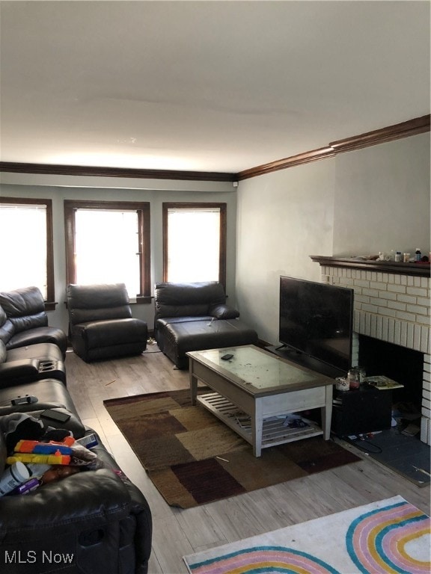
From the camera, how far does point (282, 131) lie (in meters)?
3.87

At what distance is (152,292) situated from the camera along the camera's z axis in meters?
6.76

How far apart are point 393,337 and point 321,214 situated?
1691mm

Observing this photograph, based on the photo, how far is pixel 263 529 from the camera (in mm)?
2494

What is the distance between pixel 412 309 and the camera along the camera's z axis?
11.5 ft

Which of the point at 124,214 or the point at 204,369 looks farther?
the point at 124,214

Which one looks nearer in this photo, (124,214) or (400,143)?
(400,143)

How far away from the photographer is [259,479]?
299cm

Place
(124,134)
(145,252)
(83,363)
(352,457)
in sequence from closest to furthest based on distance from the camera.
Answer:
(352,457) < (124,134) < (83,363) < (145,252)

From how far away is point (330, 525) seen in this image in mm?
2514

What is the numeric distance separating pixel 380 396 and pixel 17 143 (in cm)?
383

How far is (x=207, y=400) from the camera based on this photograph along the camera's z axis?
409 cm

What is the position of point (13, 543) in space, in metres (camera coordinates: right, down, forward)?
(-0.72, 0.91, 1.66)

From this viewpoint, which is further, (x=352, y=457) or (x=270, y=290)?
(x=270, y=290)

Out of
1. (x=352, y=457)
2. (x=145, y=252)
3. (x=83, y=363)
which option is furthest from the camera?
(x=145, y=252)

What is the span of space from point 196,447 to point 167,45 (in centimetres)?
262

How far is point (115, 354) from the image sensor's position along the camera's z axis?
18.6ft

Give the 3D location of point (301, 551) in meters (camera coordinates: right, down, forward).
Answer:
(0.42, 1.31, 2.32)

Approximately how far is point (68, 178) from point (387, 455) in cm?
470

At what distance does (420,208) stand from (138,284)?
4196mm

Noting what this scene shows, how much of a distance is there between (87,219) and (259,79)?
14.0 ft

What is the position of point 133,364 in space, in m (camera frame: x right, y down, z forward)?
(-0.97, 0.91, 5.53)

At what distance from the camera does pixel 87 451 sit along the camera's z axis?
7.27 ft
